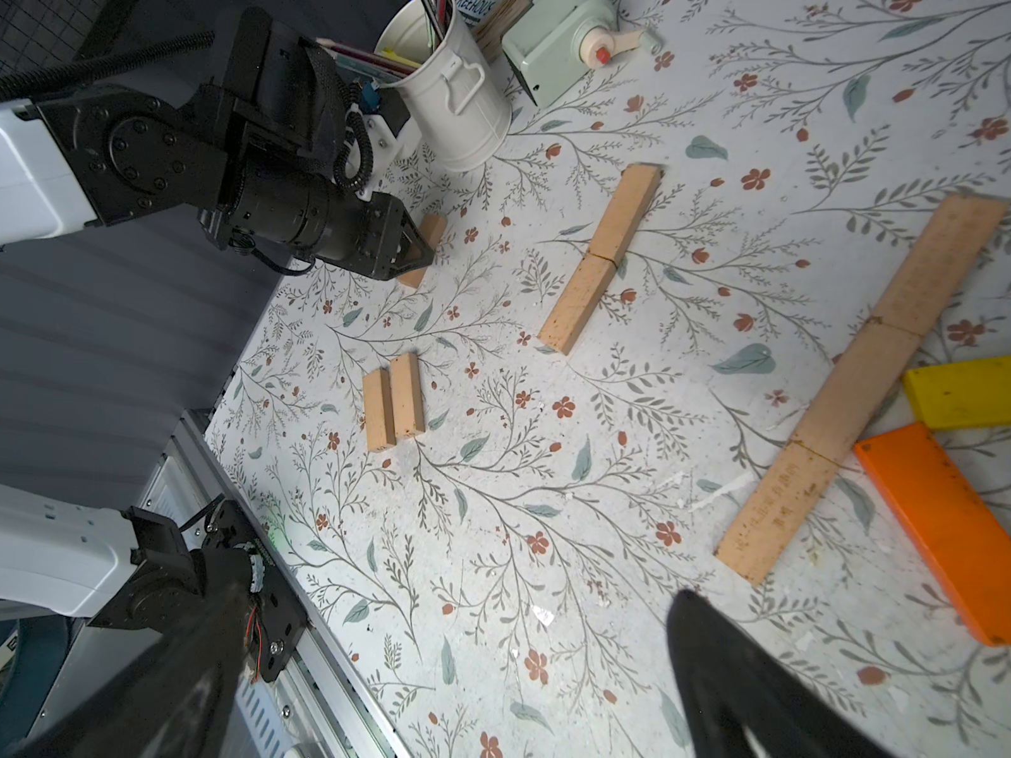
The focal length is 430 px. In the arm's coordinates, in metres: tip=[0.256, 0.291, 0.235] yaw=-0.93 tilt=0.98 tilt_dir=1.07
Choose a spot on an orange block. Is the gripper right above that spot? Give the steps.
Orange block: at (960, 538)
Where the gripper would land: (646, 583)
Gap right in the image ≈ 0.143 m
Gap up in the image ≈ 0.021 m
Image right, in the arm's axes = (cos(yaw), sin(yaw)) = (cos(-0.93), sin(-0.93)) = (0.598, -0.802)
Image up, in the arm's axes = (-sin(yaw), cos(yaw)) = (0.802, 0.598)
Move = gap right * image right + gap up * image up = 0.143 * (0.598, -0.802) + 0.021 * (0.802, 0.598) = (0.102, -0.102) m
Goal = tip + move = (0.256, 0.291) + (0.102, -0.102) = (0.358, 0.189) m
Length of the move = sqrt(0.102^2 + (-0.102)^2) = 0.144 m
Lined up (within 0.02 m)? 0.144 >= 0.02, so no
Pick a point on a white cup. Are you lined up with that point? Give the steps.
White cup: at (449, 99)
Where the gripper would land: (646, 583)
Gap right in the image ≈ -0.089 m
Gap up in the image ≈ 0.362 m
Image right, in the arm's axes = (cos(yaw), sin(yaw)) = (cos(-0.93), sin(-0.93)) = (0.598, -0.802)
Image up, in the arm's axes = (-sin(yaw), cos(yaw)) = (0.802, 0.598)
Move = gap right * image right + gap up * image up = -0.089 * (0.598, -0.802) + 0.362 * (0.802, 0.598) = (0.237, 0.288) m
Goal = tip + move = (0.256, 0.291) + (0.237, 0.288) = (0.493, 0.579) m
Length of the move = sqrt(0.237^2 + 0.288^2) = 0.373 m
Lined up (within 0.02 m)? 0.373 >= 0.02, so no
